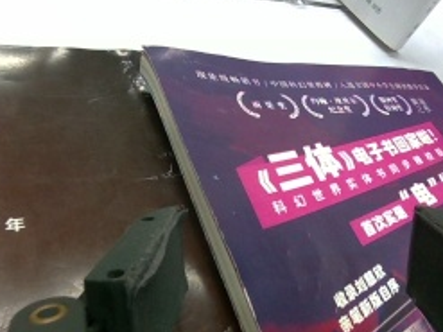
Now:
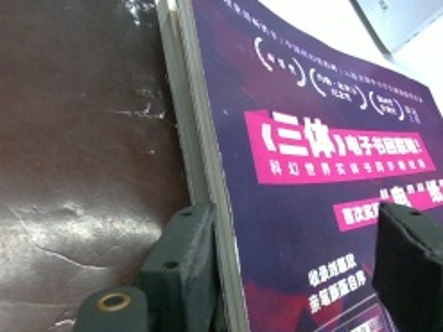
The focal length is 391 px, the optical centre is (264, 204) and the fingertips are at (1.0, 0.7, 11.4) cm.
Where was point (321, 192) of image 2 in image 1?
[334, 213]
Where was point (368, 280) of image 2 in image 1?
[402, 287]
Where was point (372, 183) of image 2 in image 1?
[388, 188]
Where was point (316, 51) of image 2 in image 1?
[305, 76]
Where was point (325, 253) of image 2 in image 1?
[349, 272]
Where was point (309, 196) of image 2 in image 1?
[321, 221]
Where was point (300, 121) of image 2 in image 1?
[299, 152]
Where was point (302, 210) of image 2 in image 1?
[315, 238]
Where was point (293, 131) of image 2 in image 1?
[293, 165]
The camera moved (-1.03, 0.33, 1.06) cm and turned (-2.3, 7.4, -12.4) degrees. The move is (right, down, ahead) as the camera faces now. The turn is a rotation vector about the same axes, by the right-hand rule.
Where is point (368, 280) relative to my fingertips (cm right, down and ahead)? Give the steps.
Match in image 1: (402, 287)
Lens distortion: small
With the camera's turn undone = (402, 287) rotated by (2.3, -7.4, 12.4) degrees = (329, 290)
Parallax in x = 329 - 368 = -39 px
Pixels from centre = 329 - 264 = 65 px
Depth = (focal length * move right - pixels from centre * move ahead) / parallax = (391 * (-1.03) - 65 * 1.06) / (-39) = (-402.73 - 68.9) / (-39) = -471.63 / (-39) = 12.1 cm
Right of the camera = (x - centre x) * depth / focal length = (368 - 264) * 12.1 / 391 = 3.2 cm
Down from the camera = (y - centre y) * depth / focal length = (280 - 204) * 12.1 / 391 = 2.4 cm
Offset = (right, down, depth) - fingertips = (3.2, 2.4, 12.1) - (1.0, 0.7, 11.4) = (2.2, 1.7, 0.7) cm
Between the fingers? maybe
